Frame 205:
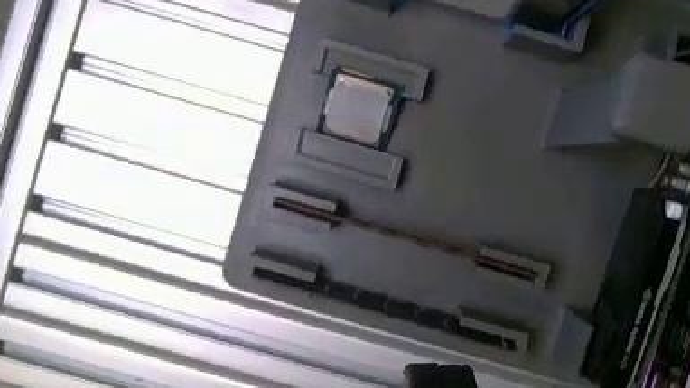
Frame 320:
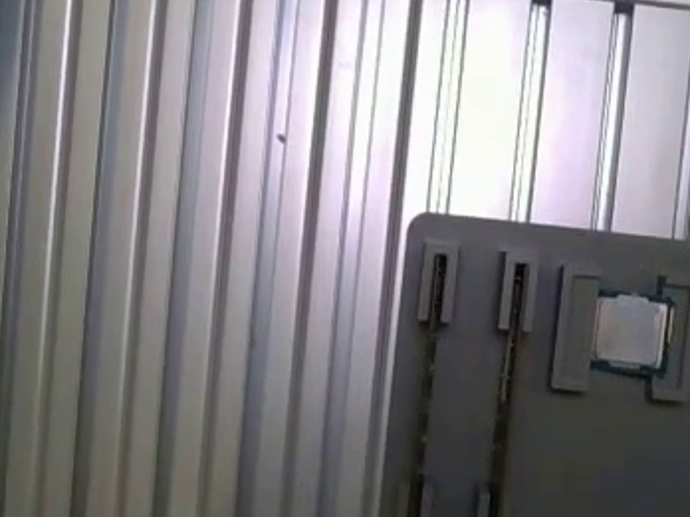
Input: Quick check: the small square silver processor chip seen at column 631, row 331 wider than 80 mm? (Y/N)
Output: N
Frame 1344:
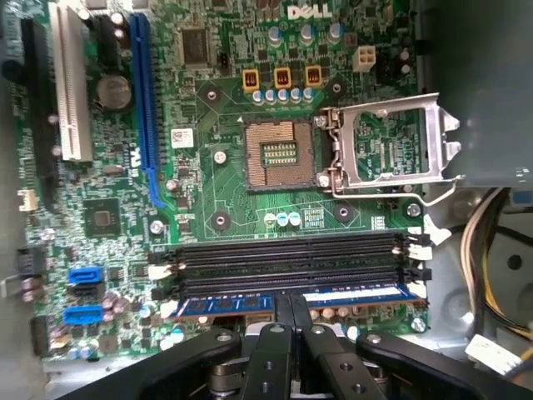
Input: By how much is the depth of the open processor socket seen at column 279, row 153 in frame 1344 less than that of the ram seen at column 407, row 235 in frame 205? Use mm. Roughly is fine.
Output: 169 mm
